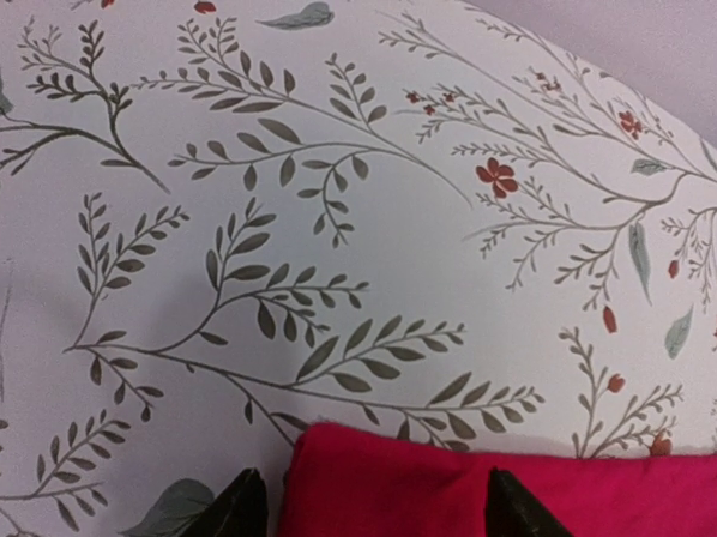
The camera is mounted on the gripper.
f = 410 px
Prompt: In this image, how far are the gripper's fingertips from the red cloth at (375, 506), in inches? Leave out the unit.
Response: 0.4

